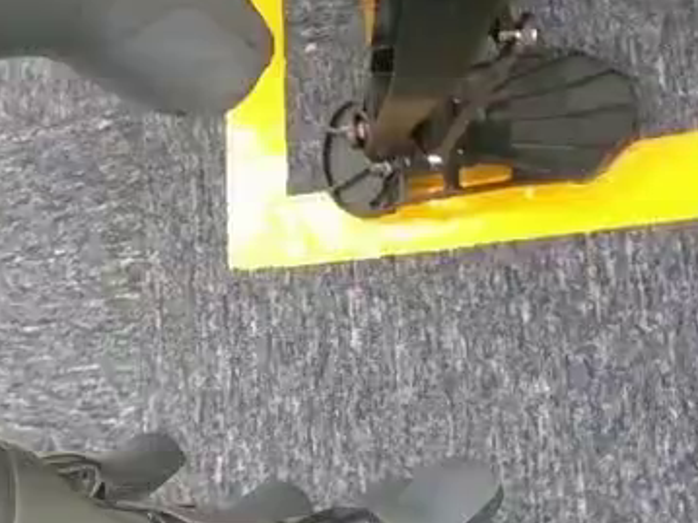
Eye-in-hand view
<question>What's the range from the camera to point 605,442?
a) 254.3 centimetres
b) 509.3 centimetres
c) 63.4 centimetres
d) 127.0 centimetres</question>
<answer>c</answer>
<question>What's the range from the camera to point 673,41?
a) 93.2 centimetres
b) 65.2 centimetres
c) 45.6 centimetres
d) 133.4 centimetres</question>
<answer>b</answer>
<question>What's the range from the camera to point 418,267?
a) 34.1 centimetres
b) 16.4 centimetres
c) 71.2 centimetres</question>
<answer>c</answer>
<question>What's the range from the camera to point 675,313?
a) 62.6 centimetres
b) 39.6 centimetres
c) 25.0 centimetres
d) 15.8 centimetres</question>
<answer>a</answer>
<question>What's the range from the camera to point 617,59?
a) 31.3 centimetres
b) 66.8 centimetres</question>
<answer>b</answer>
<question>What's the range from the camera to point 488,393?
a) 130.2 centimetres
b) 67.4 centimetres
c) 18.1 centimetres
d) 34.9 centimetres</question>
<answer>b</answer>
